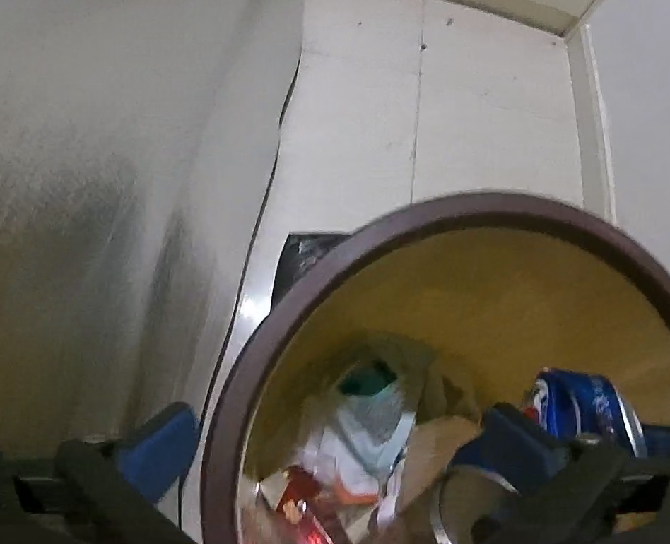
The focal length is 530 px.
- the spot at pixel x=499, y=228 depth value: 0.220 meters.
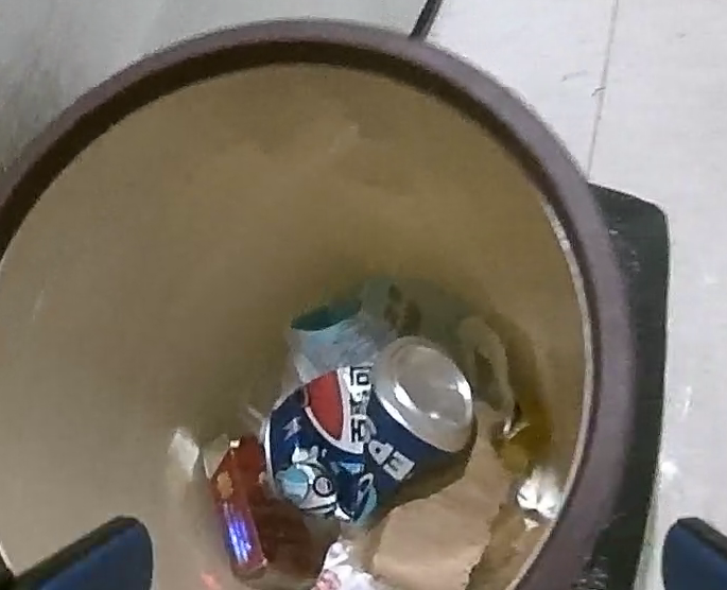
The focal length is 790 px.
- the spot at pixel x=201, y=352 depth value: 0.433 meters.
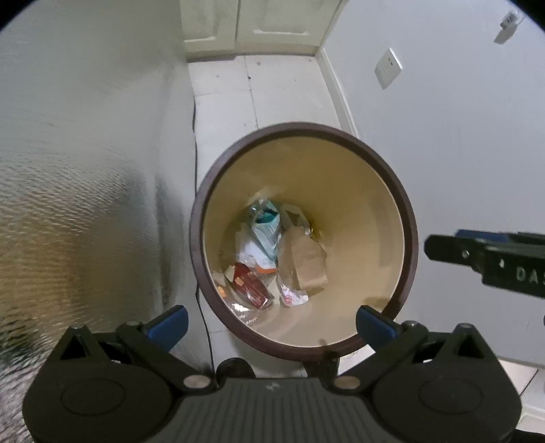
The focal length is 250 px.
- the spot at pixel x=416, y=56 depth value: 0.401 meters.
